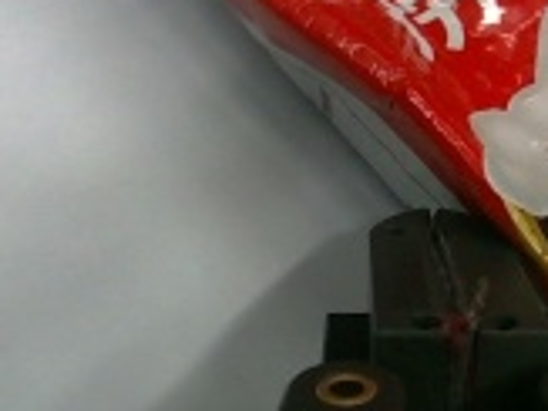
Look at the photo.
[request] At what distance from the camera does the point at (344, 294) appear? Reply in plain English.
[reply] Along the camera's viewing axis, the point at (344, 294) is 0.114 m out.
[request] Depth-wise, the point at (79, 288) or the point at (532, 25): which comes first? Reply in plain English.
[reply] Measured from the camera, the closer of the point at (79, 288) and the point at (532, 25) is the point at (532, 25).
[request] Compute the depth of the point at (55, 291) in camera coordinates. Reply in plain English.
[reply] From the lens, the point at (55, 291) is about 0.113 m away.
[request] Give me the depth of the point at (55, 267). Reply in plain English.
[reply] The picture puts the point at (55, 267) at a depth of 0.115 m.
[request] what is distance of the point at (1, 392) to the camera
Reply in plain English.
[reply] The picture puts the point at (1, 392) at a depth of 0.108 m.
[request] Would the point at (1, 102) be more than 0.3 m from the camera in this shot?
[reply] no
[request] Find the real distance, not the image one, between the point at (55, 291) and the point at (1, 392). Reply in plain English.
[reply] The point at (1, 392) lies at a distance from the point at (55, 291) of about 0.016 m.
